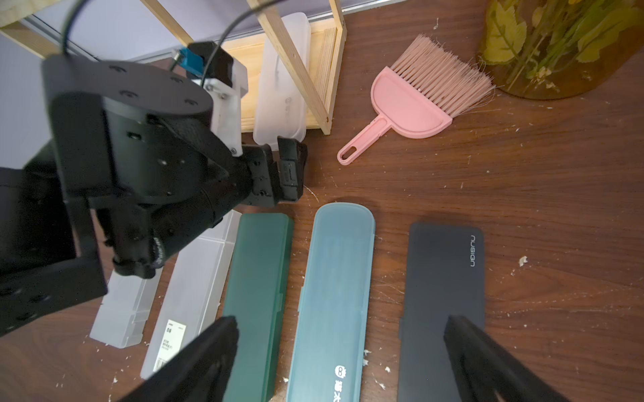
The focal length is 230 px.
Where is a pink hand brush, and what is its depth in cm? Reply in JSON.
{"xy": [430, 87], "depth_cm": 29.9}
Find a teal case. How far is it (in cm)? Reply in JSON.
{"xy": [325, 376], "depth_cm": 22.8}
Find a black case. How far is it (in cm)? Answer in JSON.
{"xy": [446, 278], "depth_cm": 21.6}
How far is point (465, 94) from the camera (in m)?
0.281
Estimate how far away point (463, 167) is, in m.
0.264
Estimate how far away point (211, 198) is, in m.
0.203
